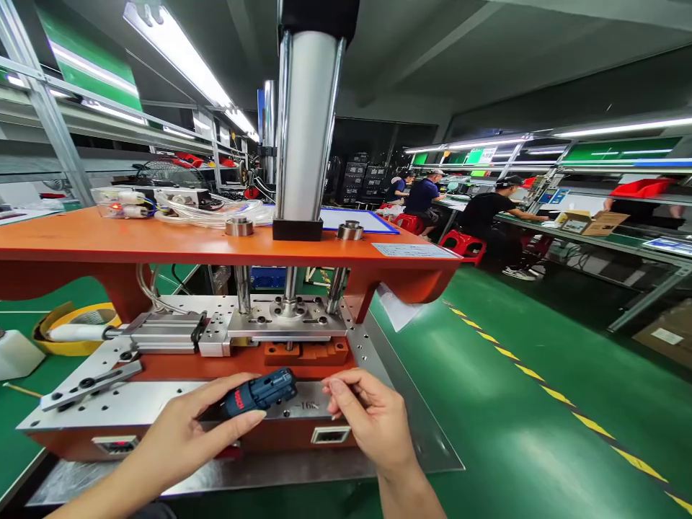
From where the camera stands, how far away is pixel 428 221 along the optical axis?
3399mm

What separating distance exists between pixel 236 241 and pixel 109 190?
16.6 centimetres

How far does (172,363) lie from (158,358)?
23 millimetres

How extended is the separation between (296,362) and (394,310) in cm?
16.9

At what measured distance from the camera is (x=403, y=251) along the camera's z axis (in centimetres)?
23.1

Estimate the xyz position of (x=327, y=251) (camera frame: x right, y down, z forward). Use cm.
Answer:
(-2.2, -1.2, 26.0)

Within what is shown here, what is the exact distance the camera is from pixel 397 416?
25.1 cm

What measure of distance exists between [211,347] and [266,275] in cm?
128.0

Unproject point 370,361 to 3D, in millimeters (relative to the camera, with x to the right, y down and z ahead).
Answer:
(36, 212, 378)

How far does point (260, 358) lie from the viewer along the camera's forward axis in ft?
1.087

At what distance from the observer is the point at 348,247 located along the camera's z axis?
262mm

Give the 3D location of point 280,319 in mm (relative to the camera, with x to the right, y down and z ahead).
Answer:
(-86, 106, 294)

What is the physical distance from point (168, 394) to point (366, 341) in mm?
307

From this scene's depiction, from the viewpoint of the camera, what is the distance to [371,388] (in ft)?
0.859

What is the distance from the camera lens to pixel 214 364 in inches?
12.05

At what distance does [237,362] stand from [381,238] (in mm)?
312

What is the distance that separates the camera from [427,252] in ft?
0.778

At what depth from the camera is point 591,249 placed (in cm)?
323.4
